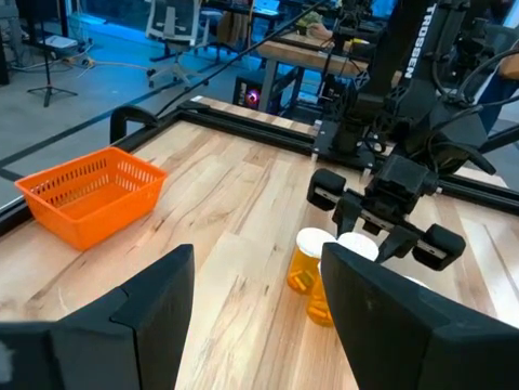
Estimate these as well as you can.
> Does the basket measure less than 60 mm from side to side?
Nope
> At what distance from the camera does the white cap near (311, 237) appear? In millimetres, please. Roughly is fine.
Approx. 382 mm
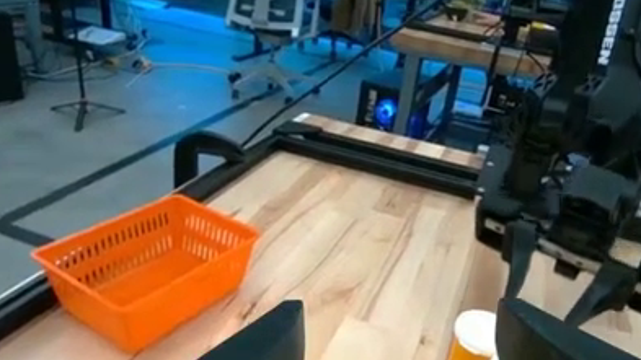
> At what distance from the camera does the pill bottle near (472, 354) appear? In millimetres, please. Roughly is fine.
Approx. 375 mm
